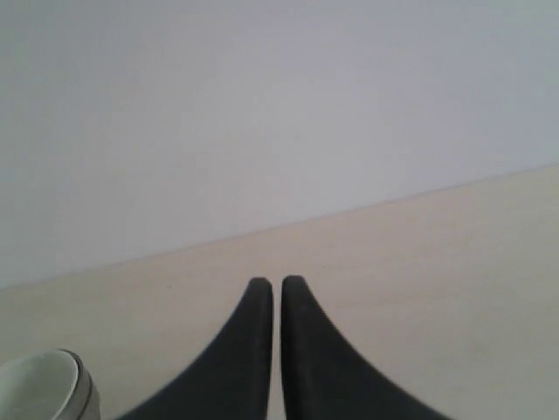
Query: What distance separates the white bowl at x=44, y=385 from the camera (cm)? Answer in JSON.
Result: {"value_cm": 39.2}
Query: Pixel x=175, y=165 is how far from the camera (cm)? Answer in JSON.
Result: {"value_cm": 65.4}
Query: Distance between the white bowl at x=44, y=385 and pixel x=175, y=165 please
(in cm) Answer in JSON.
Result: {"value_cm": 34.3}
Query: Pixel x=409, y=269 is how far from the camera (cm)? Answer in JSON.
Result: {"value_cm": 50.8}
